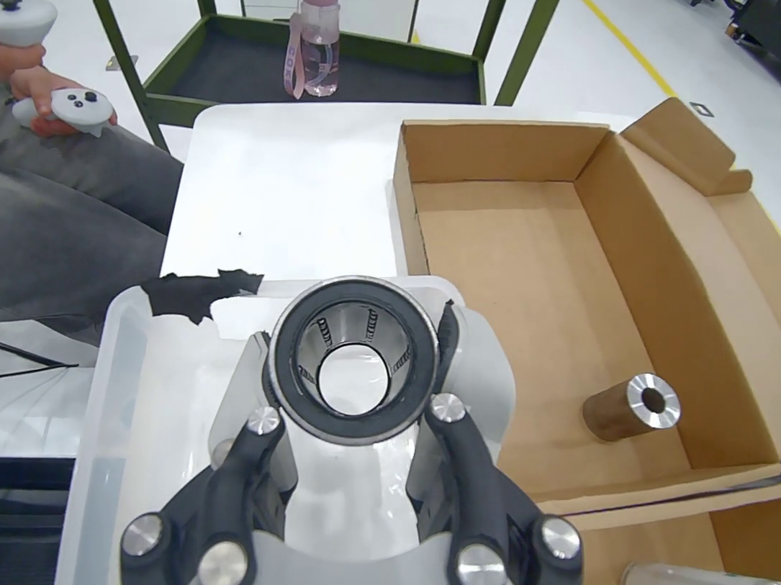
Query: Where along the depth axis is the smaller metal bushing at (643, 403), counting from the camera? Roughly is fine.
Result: 22 centimeters or so.
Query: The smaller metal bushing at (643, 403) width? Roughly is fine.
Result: Maybe 4 centimeters.
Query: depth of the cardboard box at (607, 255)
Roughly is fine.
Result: Estimated at 33 centimeters.
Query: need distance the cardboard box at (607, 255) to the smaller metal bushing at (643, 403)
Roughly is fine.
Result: It comes to 18 centimeters.
